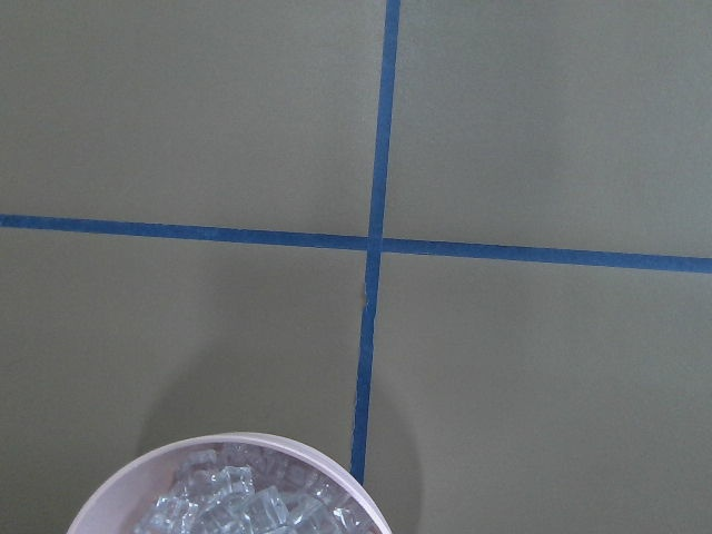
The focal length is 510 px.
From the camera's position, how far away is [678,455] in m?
0.345

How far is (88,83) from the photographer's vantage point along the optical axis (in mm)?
398

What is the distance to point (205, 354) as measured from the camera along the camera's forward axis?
37.7 centimetres

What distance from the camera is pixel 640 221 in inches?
14.01

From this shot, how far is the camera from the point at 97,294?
0.388 meters

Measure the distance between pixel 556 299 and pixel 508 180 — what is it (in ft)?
0.295

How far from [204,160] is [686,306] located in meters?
0.358

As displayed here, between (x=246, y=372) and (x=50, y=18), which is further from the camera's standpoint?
(x=50, y=18)

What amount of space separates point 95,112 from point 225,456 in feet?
0.905

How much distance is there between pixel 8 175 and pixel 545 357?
42.7cm

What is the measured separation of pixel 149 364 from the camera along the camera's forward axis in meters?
0.381

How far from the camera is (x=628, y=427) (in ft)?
1.145

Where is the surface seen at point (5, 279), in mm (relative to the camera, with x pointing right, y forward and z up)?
(-271, 395, -11)

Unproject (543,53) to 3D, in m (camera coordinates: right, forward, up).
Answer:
(0.133, 0.368, 0.152)

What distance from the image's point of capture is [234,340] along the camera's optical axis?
14.81 inches

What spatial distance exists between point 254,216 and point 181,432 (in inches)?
6.55

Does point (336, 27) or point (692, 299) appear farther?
point (336, 27)

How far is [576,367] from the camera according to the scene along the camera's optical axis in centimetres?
35.4

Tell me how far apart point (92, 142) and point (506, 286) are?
1.078ft

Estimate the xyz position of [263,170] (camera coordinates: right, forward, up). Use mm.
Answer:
(-70, 382, 70)
